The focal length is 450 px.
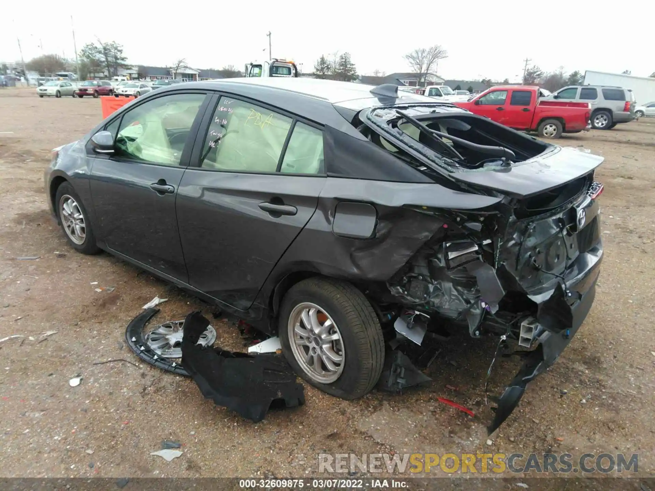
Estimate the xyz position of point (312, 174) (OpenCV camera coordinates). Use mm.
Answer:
(-86, -401, 2541)

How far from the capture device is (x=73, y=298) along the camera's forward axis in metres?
3.74

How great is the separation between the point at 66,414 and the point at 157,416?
51cm

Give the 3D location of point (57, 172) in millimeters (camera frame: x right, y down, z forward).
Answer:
(-2583, -702, 4305)

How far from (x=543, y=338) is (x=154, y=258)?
9.04 ft

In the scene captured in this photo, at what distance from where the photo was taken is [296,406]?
8.41 feet

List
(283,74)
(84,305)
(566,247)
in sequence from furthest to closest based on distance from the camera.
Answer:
1. (283,74)
2. (84,305)
3. (566,247)

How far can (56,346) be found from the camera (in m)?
3.10

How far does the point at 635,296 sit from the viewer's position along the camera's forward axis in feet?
13.5

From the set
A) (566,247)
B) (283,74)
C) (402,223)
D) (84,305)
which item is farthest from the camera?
(283,74)

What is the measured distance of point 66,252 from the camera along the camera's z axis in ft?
15.1

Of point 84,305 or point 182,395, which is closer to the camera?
point 182,395

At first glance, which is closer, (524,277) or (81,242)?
(524,277)

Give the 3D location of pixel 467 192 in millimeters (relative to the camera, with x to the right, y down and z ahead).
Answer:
(658, -249, 2113)

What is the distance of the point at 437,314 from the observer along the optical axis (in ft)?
7.67

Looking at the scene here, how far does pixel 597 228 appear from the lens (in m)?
3.07

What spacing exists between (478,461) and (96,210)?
11.6 ft

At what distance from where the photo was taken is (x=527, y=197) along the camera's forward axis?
207cm

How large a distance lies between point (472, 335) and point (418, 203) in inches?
29.4

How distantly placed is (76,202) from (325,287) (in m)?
2.93

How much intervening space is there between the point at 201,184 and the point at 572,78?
249ft

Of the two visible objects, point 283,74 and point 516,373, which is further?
point 283,74

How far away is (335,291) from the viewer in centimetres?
250
